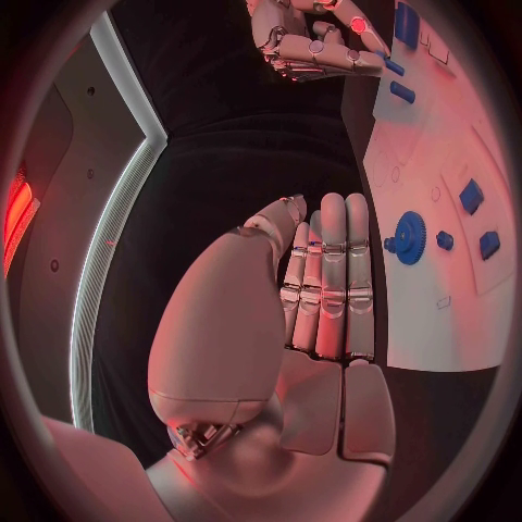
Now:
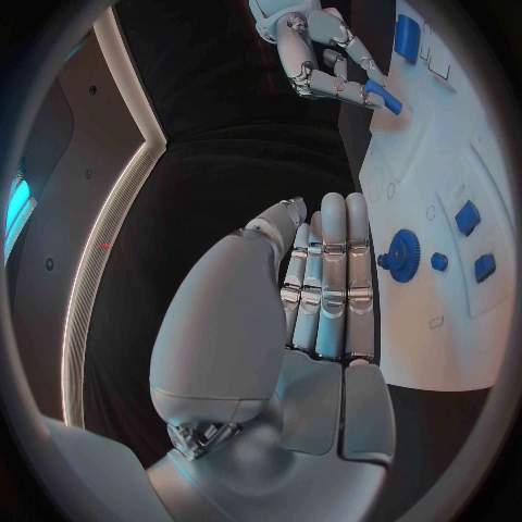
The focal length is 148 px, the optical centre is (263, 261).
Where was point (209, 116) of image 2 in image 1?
[209, 109]
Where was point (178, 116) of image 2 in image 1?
[179, 111]
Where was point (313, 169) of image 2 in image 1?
[316, 157]
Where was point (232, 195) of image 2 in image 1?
[235, 186]
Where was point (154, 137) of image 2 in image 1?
[155, 133]
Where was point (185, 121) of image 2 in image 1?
[185, 115]
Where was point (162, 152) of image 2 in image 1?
[163, 147]
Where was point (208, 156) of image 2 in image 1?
[210, 148]
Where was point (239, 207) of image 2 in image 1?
[243, 197]
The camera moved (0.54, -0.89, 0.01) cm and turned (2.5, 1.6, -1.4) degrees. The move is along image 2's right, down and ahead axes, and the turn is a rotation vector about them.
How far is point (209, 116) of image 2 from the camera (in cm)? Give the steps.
Match in image 1: (209, 109)
Lens distortion: too large to triangulate
Depth by eye ≈ 87.5 cm
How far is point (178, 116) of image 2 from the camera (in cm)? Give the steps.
Match in image 1: (179, 111)
Lens distortion: too large to triangulate
Depth by eye ≈ 90.3 cm
